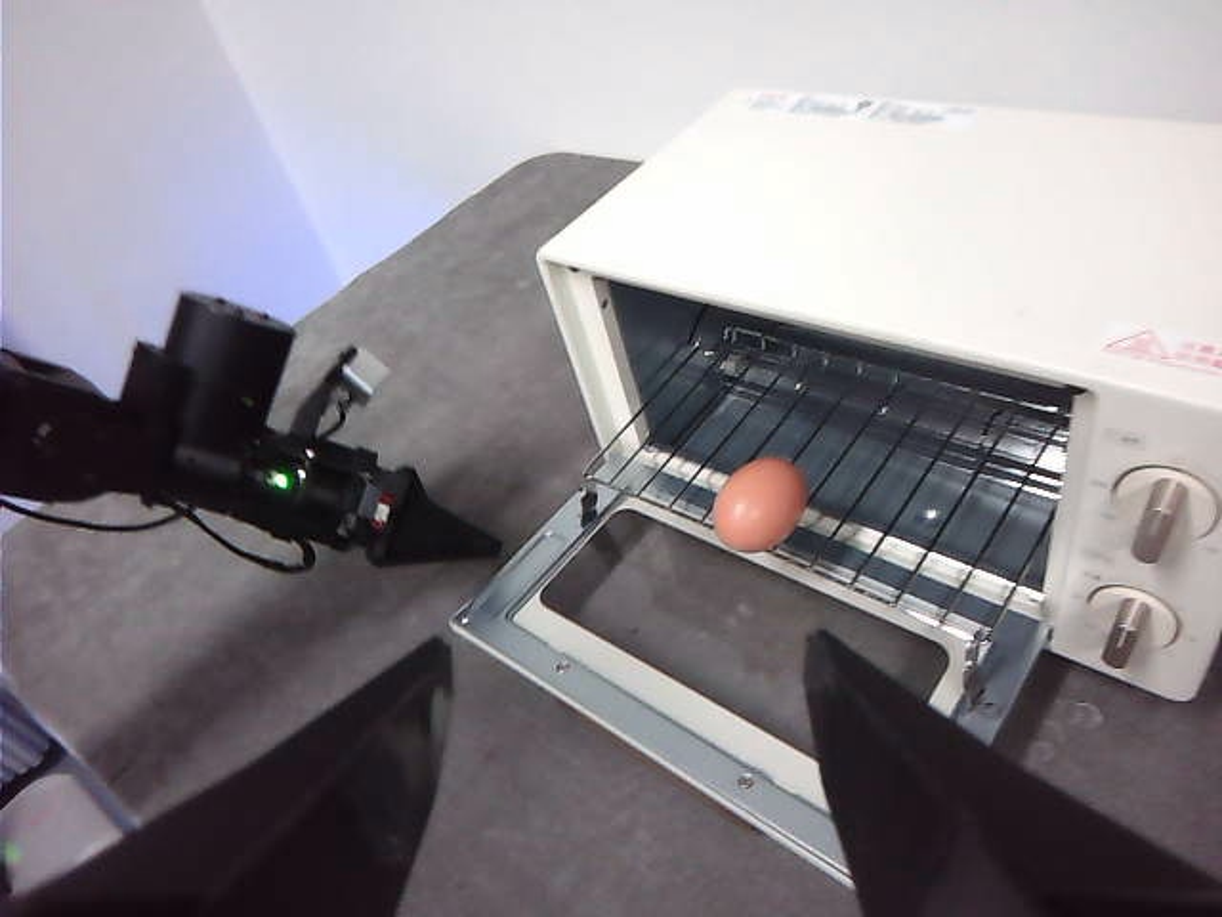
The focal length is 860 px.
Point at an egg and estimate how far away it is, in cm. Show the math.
Pixel: (760, 501)
Endpoints: (738, 549), (783, 458)
Span in pixels = √((783 - 738)² + (549 - 458)²) = 102 px
True span ≈ 5.7 cm
Distance from the camera = focal length · true span / span in pixels = 860 · 5.7 / 102 = 48.1 cm
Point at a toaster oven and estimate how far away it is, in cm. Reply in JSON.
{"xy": [951, 306], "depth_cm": 36.8}
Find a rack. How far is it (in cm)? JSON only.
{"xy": [930, 472], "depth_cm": 53.7}
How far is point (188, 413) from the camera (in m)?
0.455
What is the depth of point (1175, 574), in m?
0.353
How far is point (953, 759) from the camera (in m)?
0.085
